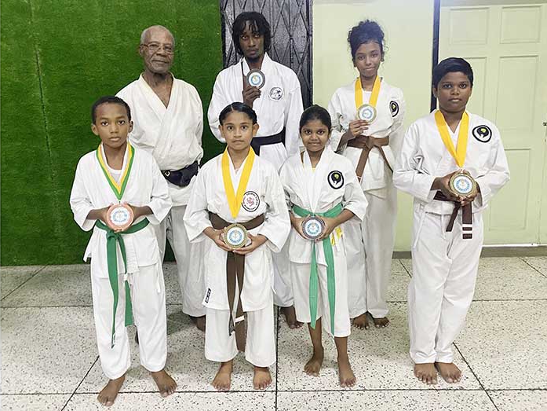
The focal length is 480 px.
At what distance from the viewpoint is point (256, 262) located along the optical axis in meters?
2.26

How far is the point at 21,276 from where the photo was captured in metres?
4.01

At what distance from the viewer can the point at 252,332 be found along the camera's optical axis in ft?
7.72

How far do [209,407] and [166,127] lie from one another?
4.81ft

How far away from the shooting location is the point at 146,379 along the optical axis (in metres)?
2.44

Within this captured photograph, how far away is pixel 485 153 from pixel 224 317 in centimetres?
145

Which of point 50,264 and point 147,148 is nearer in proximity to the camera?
point 147,148

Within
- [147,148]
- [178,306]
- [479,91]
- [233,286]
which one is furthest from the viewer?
[479,91]

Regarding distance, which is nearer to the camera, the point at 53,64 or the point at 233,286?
the point at 233,286

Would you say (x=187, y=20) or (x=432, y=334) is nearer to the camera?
(x=432, y=334)

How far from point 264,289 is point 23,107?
292 cm

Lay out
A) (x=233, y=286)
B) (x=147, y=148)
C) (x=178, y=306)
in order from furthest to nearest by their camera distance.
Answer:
(x=178, y=306), (x=147, y=148), (x=233, y=286)

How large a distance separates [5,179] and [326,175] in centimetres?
308

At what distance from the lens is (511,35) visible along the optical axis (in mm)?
3978

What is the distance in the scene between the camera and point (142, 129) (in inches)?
105

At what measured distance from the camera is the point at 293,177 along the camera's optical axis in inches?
92.9

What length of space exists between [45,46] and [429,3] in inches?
122

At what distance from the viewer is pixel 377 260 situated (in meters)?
2.90

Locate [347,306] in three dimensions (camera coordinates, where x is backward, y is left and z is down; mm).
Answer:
(-2372, -365, 497)

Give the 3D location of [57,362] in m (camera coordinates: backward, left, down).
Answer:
(-2.65, 1.19, 0.86)

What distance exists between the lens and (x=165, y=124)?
2.67 meters

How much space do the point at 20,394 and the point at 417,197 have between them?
216cm

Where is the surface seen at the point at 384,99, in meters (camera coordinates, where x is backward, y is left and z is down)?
(-2.72, -0.63, -0.60)
